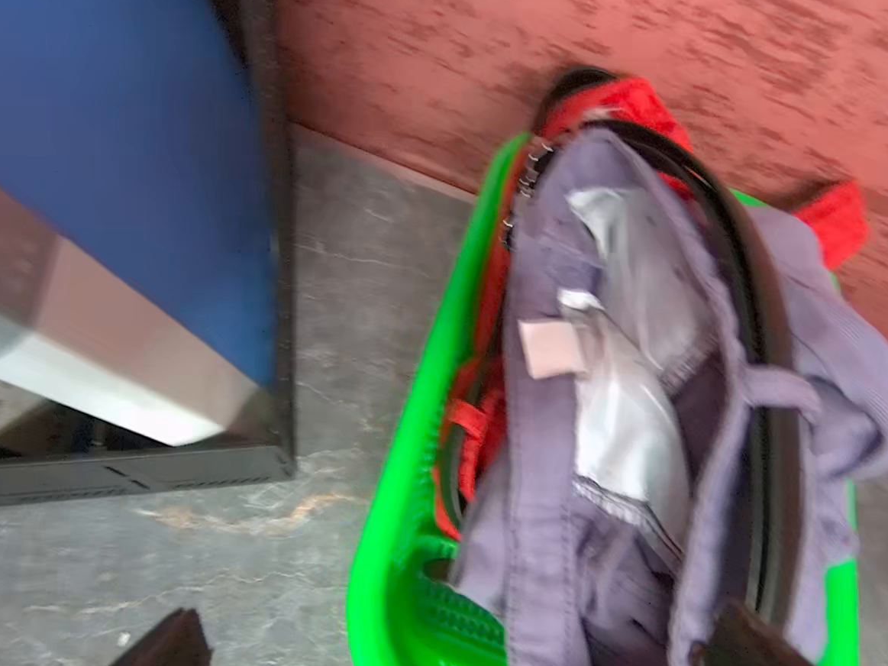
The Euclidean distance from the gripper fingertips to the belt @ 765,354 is 170 mm.
